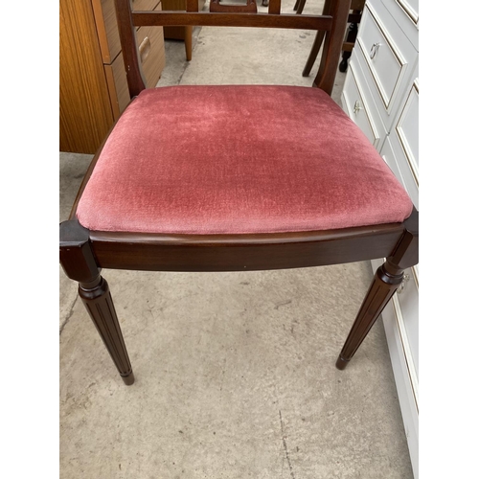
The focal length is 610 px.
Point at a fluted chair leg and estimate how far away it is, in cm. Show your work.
Pixel: (106, 324)
Edges: (90, 282), (130, 384)
Size in pixels = sqrt((130 - 90)^2 + (384 - 282)^2) = 110 px
Physical size: about 18.6 cm
Depth = focal length * physical size / size in pixels = 610 * 18.6 / 110 = 103.1 cm
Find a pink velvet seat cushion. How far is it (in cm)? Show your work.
Pixel: (238, 166)
Edges: (97, 163), (393, 174)
Size in pixels = sqrt((393 - 97)^2 + (174 - 163)^2) = 296 px
Physical size: about 47.3 cm
Depth = focal length * physical size / size in pixels = 610 * 47.3 / 296 = 97.5 cm
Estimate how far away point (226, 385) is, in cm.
125.5
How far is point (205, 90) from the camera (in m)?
1.158
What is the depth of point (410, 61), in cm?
125.1
